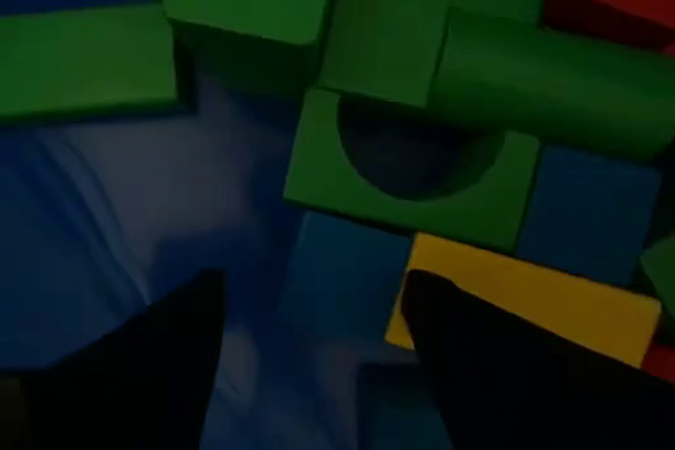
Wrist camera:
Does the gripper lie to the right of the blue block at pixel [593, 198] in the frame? Nope.
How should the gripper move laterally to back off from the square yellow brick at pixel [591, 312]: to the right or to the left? Left.
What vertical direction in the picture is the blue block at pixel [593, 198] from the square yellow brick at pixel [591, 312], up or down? Up.
